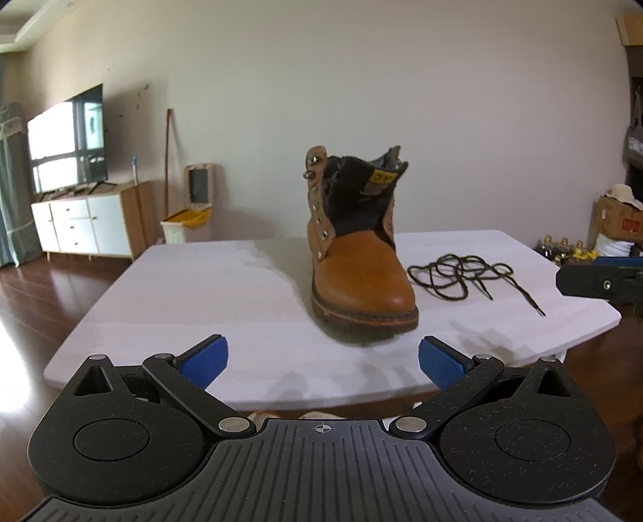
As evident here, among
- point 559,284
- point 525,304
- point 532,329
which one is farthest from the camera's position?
point 525,304

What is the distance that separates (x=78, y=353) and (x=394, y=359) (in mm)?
367

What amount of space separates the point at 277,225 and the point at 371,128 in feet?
2.69

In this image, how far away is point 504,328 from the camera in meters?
0.31

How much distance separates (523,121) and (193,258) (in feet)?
5.99

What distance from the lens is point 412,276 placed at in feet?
1.42

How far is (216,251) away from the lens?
53.8 cm

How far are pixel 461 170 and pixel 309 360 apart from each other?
5.324 feet

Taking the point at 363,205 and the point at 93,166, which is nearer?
the point at 363,205

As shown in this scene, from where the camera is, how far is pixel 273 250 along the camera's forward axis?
21.21 inches

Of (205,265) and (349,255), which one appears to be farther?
(205,265)

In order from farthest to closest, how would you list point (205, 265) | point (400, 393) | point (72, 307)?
1. point (72, 307)
2. point (205, 265)
3. point (400, 393)

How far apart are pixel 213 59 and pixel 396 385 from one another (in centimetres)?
192.7

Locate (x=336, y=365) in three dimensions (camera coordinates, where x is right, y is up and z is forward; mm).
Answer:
(14, -99, 281)

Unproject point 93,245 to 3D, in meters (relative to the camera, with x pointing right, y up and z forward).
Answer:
(-1.690, 0.128, 1.744)

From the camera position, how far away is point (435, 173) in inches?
62.28

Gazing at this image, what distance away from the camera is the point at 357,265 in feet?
1.12

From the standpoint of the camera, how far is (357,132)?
1.55m

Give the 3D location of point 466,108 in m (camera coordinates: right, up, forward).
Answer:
(0.802, 0.861, 1.380)

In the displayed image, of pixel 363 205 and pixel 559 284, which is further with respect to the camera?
pixel 363 205

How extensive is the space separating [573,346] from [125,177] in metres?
2.47

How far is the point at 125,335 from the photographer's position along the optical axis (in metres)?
0.30

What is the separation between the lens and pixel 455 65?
1278 millimetres
